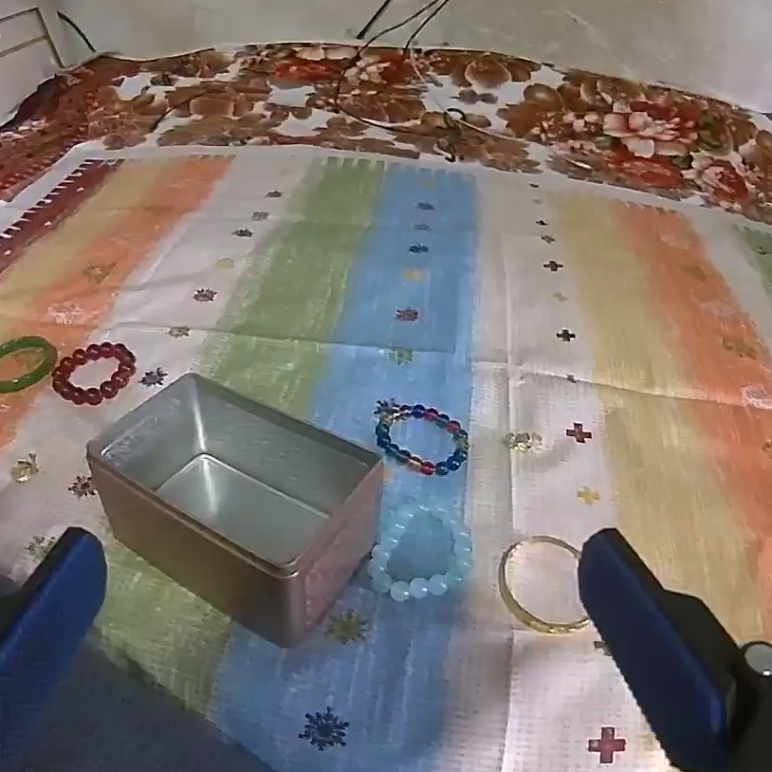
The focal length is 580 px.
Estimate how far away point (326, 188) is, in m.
0.715
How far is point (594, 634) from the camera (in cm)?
28.1
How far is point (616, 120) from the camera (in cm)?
87.2
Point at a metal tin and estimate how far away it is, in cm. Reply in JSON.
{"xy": [248, 504], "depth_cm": 35.9}
